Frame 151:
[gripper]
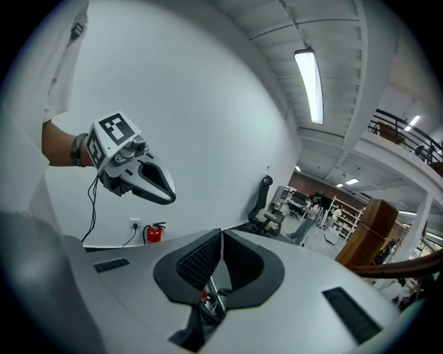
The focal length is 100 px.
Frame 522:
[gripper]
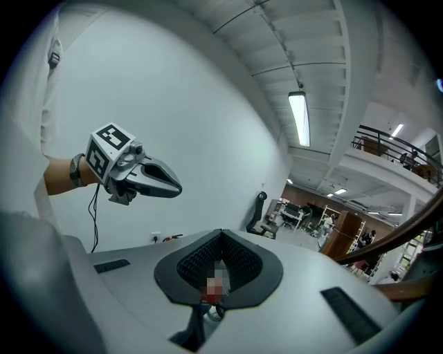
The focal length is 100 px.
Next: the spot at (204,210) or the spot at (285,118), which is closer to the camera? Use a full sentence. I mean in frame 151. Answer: Of the spot at (204,210) and the spot at (285,118), the one in front from the camera's view is the spot at (204,210).
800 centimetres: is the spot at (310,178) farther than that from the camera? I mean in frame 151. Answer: nope
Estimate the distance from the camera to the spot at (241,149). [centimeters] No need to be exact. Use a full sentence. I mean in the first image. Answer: The depth of the spot at (241,149) is 116 centimetres.
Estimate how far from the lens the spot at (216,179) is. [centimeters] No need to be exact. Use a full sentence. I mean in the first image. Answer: The range from the camera to the spot at (216,179) is 110 centimetres.
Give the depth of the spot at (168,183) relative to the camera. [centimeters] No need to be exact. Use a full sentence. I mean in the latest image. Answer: Relative to the camera, the spot at (168,183) sits at a depth of 19 centimetres.
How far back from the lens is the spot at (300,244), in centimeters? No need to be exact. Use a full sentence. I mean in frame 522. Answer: The depth of the spot at (300,244) is 294 centimetres.
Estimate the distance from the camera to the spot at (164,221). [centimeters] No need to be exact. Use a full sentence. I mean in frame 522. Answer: The z-distance from the camera to the spot at (164,221) is 88 centimetres.
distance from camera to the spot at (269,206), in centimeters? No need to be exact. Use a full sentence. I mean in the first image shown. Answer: The distance from the camera to the spot at (269,206) is 257 centimetres.
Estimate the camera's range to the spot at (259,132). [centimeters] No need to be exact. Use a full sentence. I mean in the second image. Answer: The spot at (259,132) is at a depth of 145 centimetres.
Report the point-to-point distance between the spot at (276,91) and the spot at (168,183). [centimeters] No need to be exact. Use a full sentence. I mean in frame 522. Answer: The direct distance between the spot at (276,91) and the spot at (168,183) works out to 179 centimetres.
